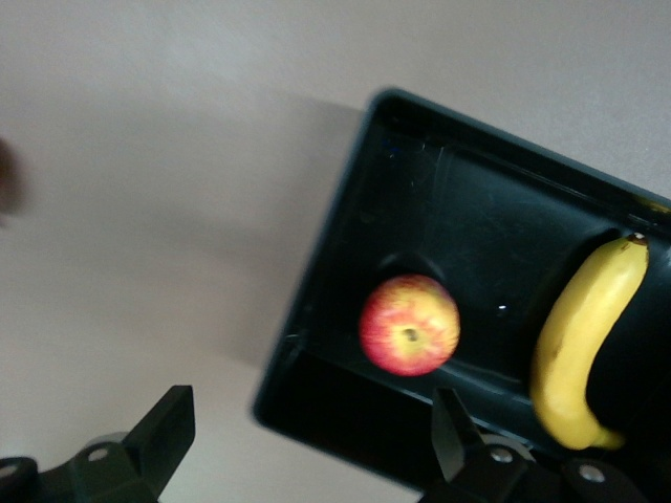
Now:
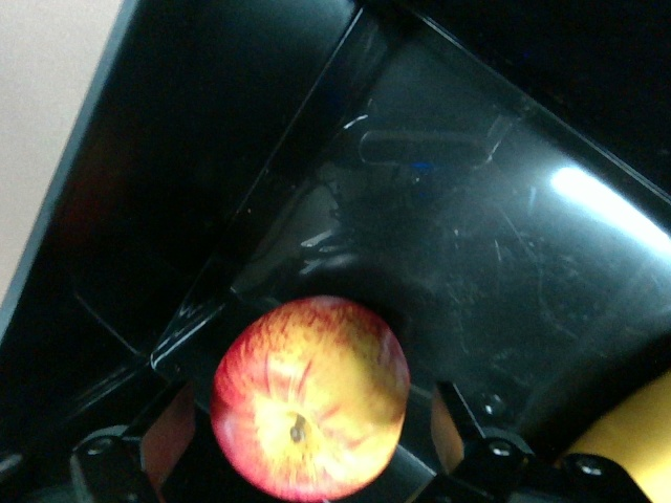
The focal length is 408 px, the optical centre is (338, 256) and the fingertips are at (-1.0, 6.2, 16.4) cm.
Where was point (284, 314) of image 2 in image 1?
[387, 286]
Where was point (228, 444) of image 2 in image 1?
[377, 355]
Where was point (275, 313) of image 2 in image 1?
[380, 288]
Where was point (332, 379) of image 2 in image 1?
[424, 306]
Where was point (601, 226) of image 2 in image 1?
[528, 205]
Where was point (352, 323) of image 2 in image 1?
[421, 281]
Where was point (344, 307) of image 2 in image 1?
[412, 276]
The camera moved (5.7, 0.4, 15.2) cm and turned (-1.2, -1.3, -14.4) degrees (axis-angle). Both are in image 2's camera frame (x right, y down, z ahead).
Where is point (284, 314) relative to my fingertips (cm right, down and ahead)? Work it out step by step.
In image 1: (387, 286)
Lens distortion: small
With the camera's turn undone = (387, 286) rotated by (1.2, 1.3, 14.4) degrees = (388, 290)
Shift in x = 388 − 284 = 104 px
Pixels from centre = 388 − 338 = 50 px
Depth = (focal length × move right − pixels from centre × move ahead) ÷ shift = (408 × 5.7 − 50 × 15.2) ÷ 104 = (2325.6 − 760) ÷ 104 = 1565.6 ÷ 104 = 15.1 cm
Right of the camera = (x − centre x) × depth ÷ focal length = (284 − 338) × 15.1 ÷ 408 = -2.0 cm
Down from the camera = (y − centre y) × depth ÷ focal length = (314 − 256) × 15.1 ÷ 408 = 2.1 cm
Offset = (right, down, depth) − fingertips = (-2.0, 2.1, 15.1) − (-1.0, 6.2, 16.4) = (-1.0, -4.1, -1.3) cm
Between the fingers? no
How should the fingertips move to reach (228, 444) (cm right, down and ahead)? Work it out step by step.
In image 1: (377, 355)
Lens distortion: small
With the camera's turn undone = (377, 355) rotated by (1.2, 1.3, 14.4) degrees = (361, 354)
Shift in x = 361 − 228 = 133 px
Pixels from centre = 361 − 338 = 23 px
Depth = (focal length × move right − pixels from centre × move ahead) ÷ shift = (408 × 5.7 − 23 × 15.2) ÷ 133 = (2325.6 − 349.6) ÷ 133 = 1976 ÷ 133 = 14.9 cm
Right of the camera ≈ -4.1 cm
Down from the camera ≈ 7.0 cm
Offset = (right, down, depth) − fingertips = (-4.1, 7.0, 14.9) − (-1.0, 6.2, 16.4) = (-3.1, 0.8, -1.5) cm
Between the fingers? maybe
